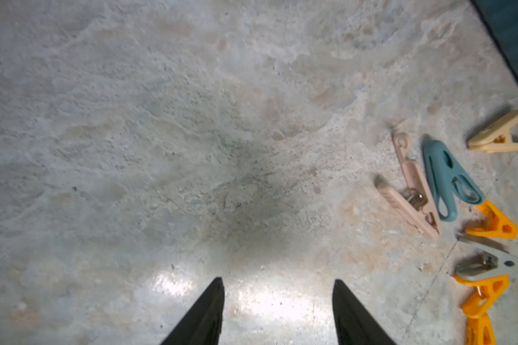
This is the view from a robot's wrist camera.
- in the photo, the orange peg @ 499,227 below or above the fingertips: Above
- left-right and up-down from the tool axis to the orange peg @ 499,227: Right: 18 centimetres, down: 2 centimetres
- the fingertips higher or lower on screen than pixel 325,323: Higher
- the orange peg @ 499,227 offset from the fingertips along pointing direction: 6 centimetres
